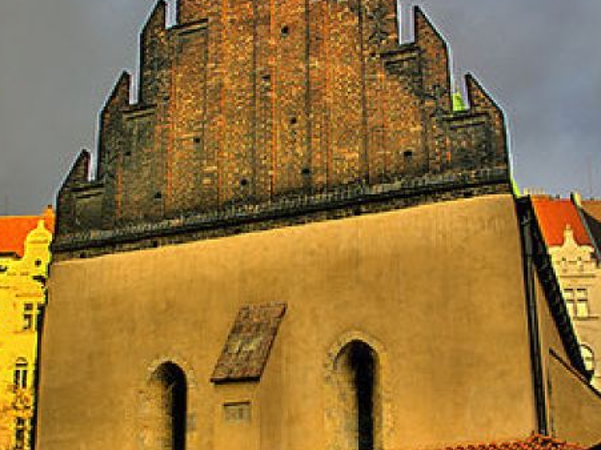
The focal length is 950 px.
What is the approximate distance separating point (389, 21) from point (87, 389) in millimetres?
9843

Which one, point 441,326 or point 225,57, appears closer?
point 441,326

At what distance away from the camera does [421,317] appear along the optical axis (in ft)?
56.4

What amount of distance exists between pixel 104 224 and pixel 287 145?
4505 mm

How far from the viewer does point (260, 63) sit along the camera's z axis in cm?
2056

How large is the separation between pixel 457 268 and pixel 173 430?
665 cm

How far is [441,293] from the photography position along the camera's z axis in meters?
17.2

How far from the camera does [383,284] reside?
17670 mm

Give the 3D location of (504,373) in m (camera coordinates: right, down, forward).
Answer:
(3.51, 2.56, 16.30)

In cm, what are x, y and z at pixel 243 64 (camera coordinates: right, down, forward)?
(-125, -350, 2075)

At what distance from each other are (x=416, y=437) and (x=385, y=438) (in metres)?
0.58

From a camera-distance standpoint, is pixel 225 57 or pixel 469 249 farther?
pixel 225 57

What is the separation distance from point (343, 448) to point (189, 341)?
377 cm

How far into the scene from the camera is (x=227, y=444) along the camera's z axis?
54.4 feet

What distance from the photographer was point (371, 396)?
17740 millimetres

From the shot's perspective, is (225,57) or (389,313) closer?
(389,313)

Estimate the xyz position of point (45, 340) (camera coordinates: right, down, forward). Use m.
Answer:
(-5.43, 2.46, 20.26)

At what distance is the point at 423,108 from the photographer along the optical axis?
1871 cm

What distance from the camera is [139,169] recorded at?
20904mm

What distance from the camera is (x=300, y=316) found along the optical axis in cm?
1817

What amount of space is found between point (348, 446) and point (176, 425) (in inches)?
147
